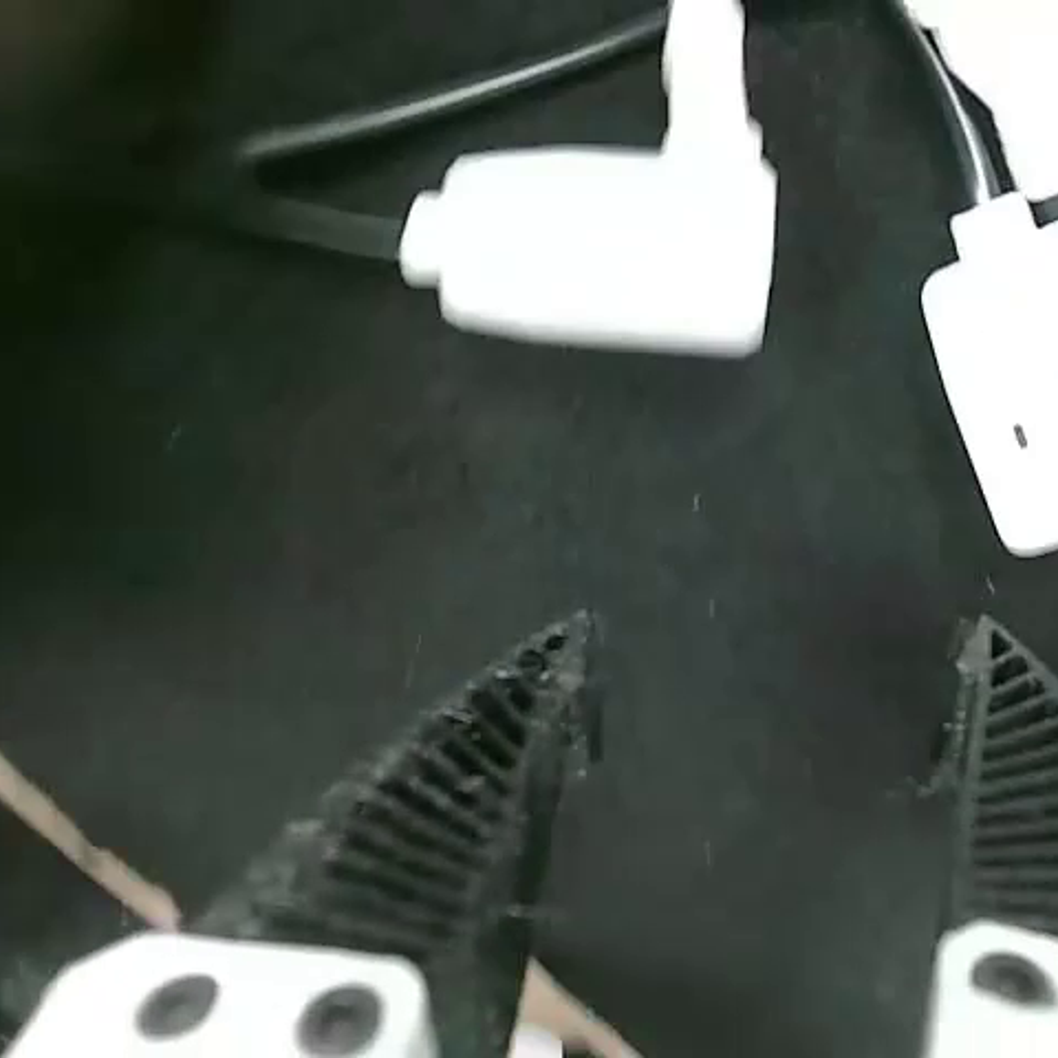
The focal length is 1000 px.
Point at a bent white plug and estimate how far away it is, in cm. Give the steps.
Pixel: (547, 243)
Edges: (463, 157), (775, 182)
Apparent size = sqrt((775 - 463)^2 + (182 - 157)^2) = 313 px
True size: about 5.2 cm
Depth = focal length * true size / apparent size = 1000 * 5.2 / 313 = 16.6 cm
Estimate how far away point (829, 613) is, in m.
0.20
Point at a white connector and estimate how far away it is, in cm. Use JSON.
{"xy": [1008, 49], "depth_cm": 15.5}
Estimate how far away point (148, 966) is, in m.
0.08
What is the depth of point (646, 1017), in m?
0.22
